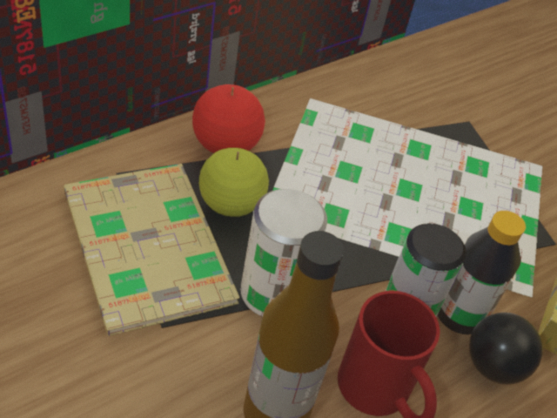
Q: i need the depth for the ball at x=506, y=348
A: From the lens, the ball at x=506, y=348 is about 726 millimetres away.
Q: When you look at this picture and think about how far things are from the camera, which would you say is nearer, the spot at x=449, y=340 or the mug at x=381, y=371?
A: Looking at the spot at x=449, y=340 and the mug at x=381, y=371, the camera sits closer to the mug at x=381, y=371.
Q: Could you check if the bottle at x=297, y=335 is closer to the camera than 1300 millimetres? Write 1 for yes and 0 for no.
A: 1
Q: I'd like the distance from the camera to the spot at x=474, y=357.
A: Measured from the camera, the spot at x=474, y=357 is 748 millimetres away.
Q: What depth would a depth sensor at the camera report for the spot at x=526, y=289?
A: The distance from the camera to the spot at x=526, y=289 is 851 millimetres.
